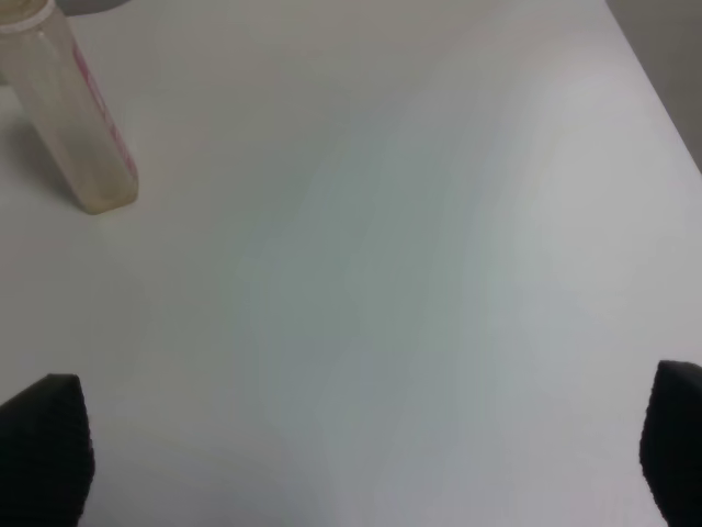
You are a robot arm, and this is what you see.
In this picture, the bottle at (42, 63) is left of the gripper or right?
left
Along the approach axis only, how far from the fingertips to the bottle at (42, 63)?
26.3 cm
